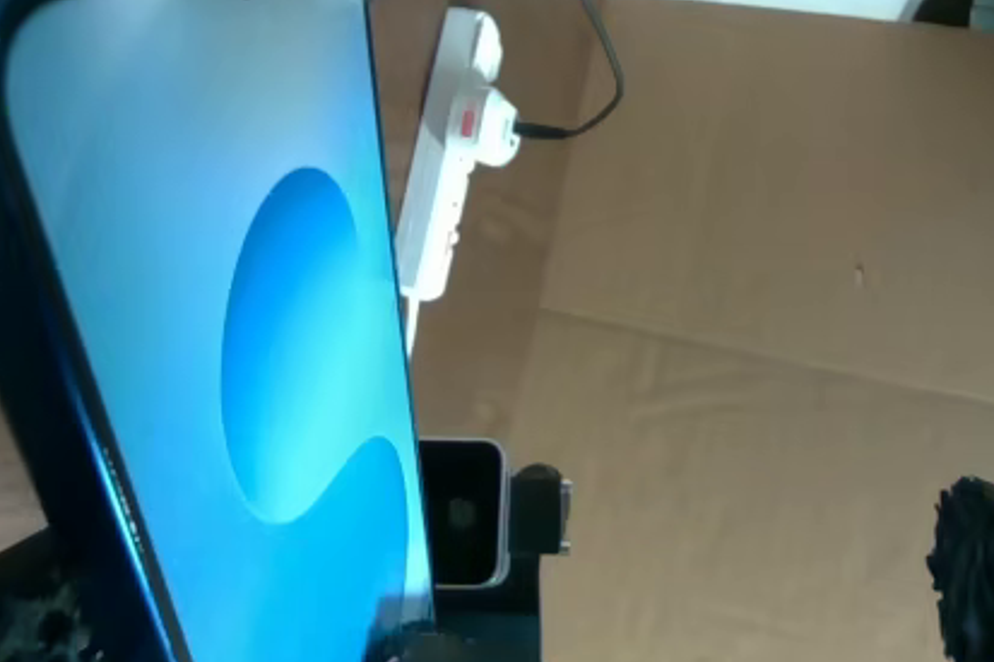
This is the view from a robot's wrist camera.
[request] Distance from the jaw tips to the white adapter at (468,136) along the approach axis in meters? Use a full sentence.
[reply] Measured along the approach axis, the fingertips are short of the white adapter at (468,136) by 0.432 metres.
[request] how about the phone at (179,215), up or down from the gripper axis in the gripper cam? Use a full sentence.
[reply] From the wrist cam's viewpoint, getting the tool on the phone at (179,215) means going up.
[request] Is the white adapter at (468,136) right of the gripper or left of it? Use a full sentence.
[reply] The white adapter at (468,136) is positioned to the gripper's left.
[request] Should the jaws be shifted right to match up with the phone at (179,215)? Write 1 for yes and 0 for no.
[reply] 0
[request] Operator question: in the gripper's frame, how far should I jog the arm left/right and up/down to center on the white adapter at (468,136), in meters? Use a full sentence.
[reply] The gripper should go 0.078 metres to the left and 0.095 metres down.
